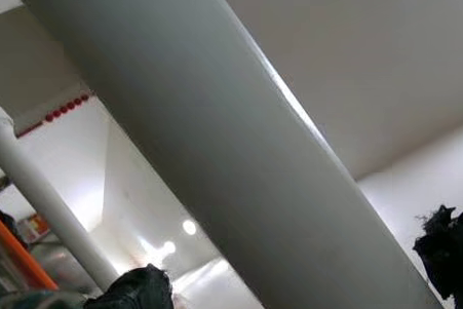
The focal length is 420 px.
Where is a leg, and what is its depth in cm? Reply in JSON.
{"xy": [270, 242], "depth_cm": 7.0}
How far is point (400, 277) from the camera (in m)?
0.078
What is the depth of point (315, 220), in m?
0.070
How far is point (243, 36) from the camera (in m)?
0.071
